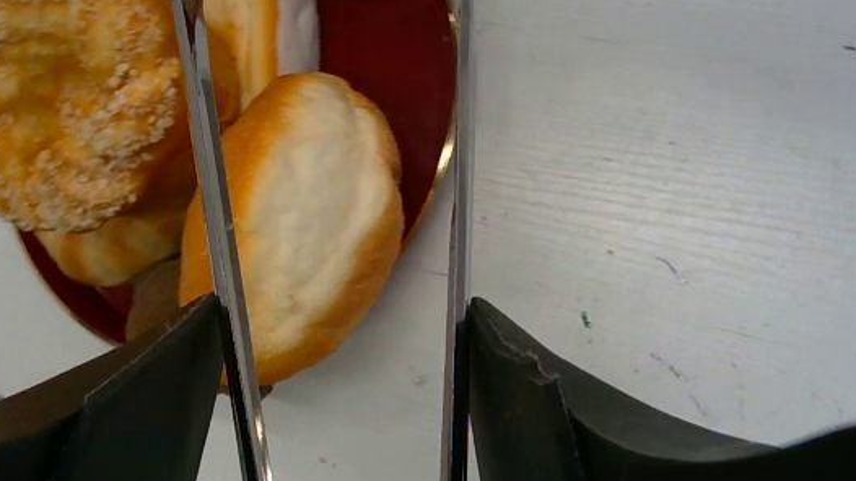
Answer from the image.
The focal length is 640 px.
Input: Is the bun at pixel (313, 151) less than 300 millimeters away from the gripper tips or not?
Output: Yes.
